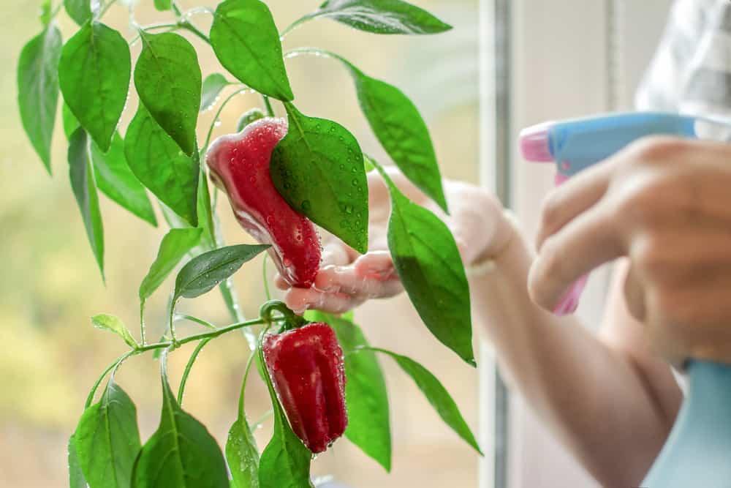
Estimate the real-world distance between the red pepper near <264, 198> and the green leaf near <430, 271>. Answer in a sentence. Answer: From the red pepper near <264, 198> to the green leaf near <430, 271> it is 113 millimeters.
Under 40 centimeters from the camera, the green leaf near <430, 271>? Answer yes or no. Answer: no
